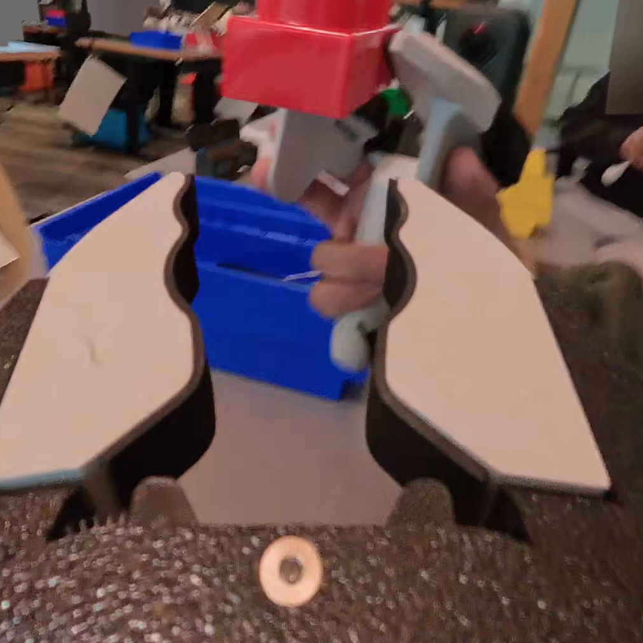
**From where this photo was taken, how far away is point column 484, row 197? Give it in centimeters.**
19.8 centimeters.

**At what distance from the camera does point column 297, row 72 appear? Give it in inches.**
4.4 inches.

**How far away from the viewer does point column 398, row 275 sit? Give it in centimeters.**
10.1 centimeters.

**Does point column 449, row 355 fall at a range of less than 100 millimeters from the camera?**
Yes.

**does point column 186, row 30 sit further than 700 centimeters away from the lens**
No.

